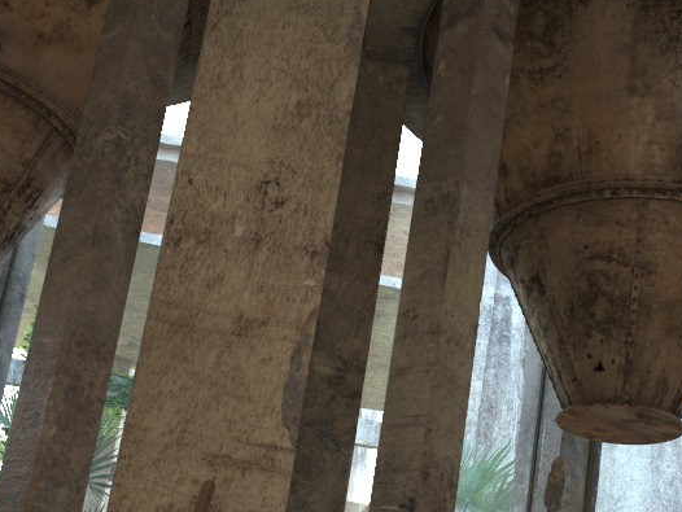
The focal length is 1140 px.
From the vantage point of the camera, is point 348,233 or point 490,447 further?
point 490,447

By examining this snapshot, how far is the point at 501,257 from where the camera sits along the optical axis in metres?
8.12

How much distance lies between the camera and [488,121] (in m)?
6.48

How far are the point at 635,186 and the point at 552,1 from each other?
1.25m

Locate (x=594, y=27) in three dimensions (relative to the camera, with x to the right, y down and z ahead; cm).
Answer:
(152, -134, 727)

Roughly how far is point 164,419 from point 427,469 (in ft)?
6.22

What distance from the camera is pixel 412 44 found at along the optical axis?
8.71 metres

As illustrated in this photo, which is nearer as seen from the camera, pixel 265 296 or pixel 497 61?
pixel 265 296

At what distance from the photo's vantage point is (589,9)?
7284 mm

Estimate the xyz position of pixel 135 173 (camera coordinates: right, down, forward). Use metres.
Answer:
(-1.09, -0.43, 6.16)

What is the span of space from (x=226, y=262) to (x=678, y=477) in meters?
48.6

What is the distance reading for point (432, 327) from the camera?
5892mm

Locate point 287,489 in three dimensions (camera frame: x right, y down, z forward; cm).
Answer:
(-19, 83, 400)

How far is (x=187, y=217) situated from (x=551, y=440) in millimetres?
6353

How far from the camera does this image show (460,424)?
19.2 ft

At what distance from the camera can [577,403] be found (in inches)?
289

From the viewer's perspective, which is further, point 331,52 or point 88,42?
point 88,42

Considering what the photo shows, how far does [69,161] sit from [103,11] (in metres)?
0.97

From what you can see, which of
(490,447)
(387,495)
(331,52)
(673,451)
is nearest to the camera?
(331,52)

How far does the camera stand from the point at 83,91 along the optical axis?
24.6 ft

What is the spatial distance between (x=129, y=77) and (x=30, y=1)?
1.26m

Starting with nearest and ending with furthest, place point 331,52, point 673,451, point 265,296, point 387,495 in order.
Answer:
point 265,296 → point 331,52 → point 387,495 → point 673,451

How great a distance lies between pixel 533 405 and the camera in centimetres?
4089
